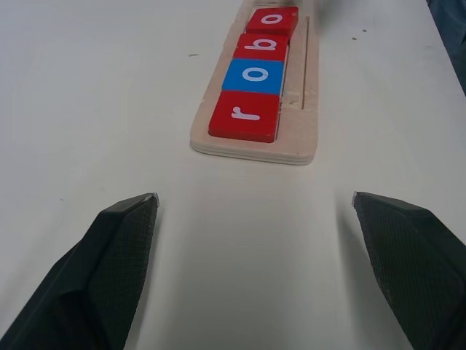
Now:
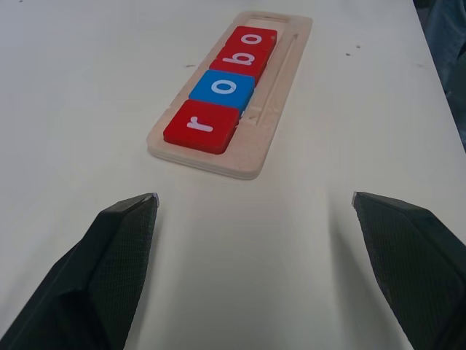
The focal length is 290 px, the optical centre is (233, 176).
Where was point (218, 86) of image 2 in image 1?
[249, 74]
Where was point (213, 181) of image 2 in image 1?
[269, 170]
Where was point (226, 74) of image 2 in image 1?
[253, 62]
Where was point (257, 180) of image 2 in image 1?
[313, 164]
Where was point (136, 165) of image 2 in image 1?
[183, 163]
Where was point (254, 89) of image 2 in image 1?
[285, 74]
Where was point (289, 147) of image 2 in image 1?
[335, 128]
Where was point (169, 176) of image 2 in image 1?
[221, 171]
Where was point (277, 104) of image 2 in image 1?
[312, 87]
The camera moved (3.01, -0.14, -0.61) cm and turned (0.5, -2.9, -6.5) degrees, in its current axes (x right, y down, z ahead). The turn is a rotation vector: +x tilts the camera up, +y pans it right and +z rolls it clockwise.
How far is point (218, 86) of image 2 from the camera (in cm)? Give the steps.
Match in image 1: (249, 74)
Lens distortion: small
Corrected for the turn = (249, 74) rotated by (-0.5, 2.9, 6.5) degrees = (275, 80)
Shift in x = 275 - 218 = 57 px
Pixels from centre = 275 - 233 = 42 px
Depth = (focal length * move right - pixels from centre * move ahead) / shift = (290 * 3.01 - 42 * (-0.61)) / 57 = (872.9 - (-25.62)) / 57 = 898.52 / 57 = 15.8 cm
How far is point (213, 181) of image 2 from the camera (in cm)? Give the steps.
Match in image 1: (269, 170)
Lens distortion: small
Corrected for the turn = (269, 170) rotated by (-0.5, 2.9, 6.5) degrees = (284, 177)
Shift in x = 284 - 213 = 71 px
Pixels from centre = 284 - 233 = 51 px
Depth = (focal length * move right - pixels from centre * move ahead) / shift = (290 * 3.01 - 51 * (-0.61)) / 71 = (872.9 - (-31.11)) / 71 = 904.01 / 71 = 12.7 cm
